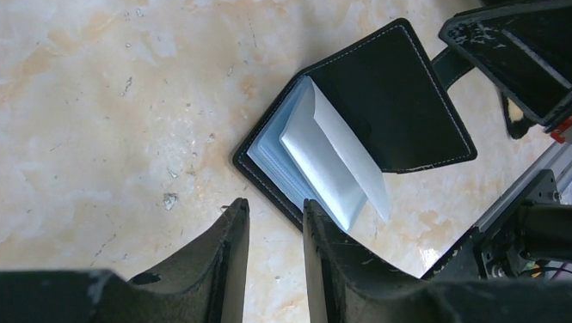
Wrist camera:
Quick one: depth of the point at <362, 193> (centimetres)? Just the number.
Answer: 27.2
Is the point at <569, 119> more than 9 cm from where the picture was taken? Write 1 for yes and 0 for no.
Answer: 1
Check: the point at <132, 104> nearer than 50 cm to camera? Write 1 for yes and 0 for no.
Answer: 1
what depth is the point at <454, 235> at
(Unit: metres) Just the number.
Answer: 0.366
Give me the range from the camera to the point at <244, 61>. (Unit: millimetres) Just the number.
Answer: 231
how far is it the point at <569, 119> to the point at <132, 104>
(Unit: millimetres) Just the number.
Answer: 218
